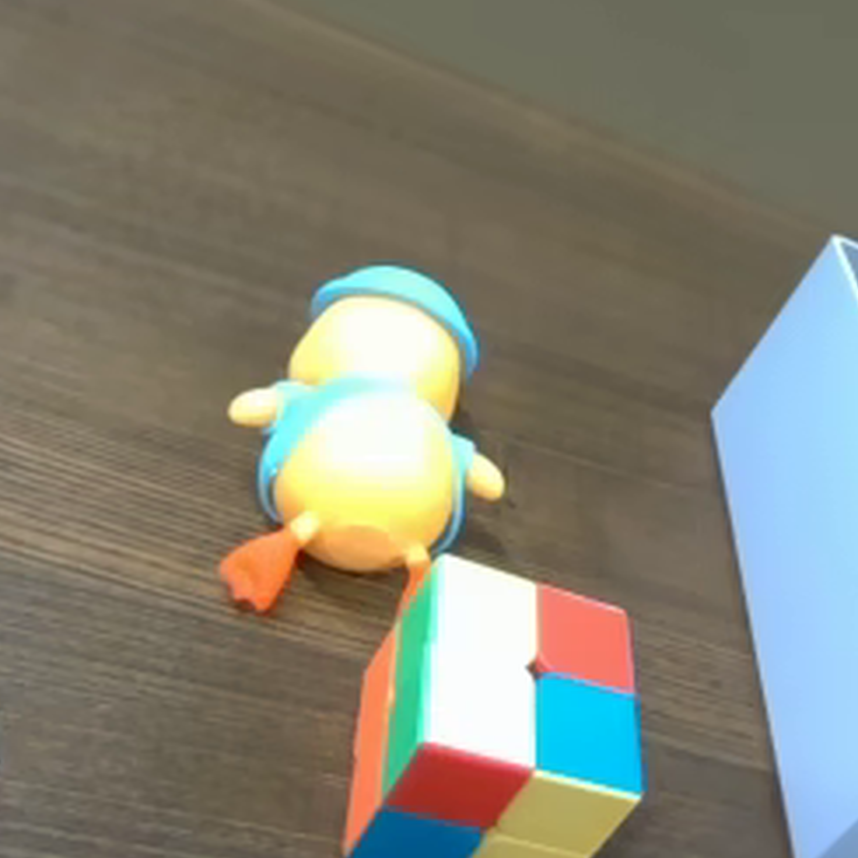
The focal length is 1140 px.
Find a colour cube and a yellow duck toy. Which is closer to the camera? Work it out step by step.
Colour cube: at (495, 779), depth: about 22.8 cm
Yellow duck toy: at (369, 471), depth: about 29.2 cm
Depths: 22.8 < 29.2
Closer: colour cube
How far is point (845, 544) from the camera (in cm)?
32.8
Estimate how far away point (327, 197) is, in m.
0.46
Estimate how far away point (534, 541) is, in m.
0.35
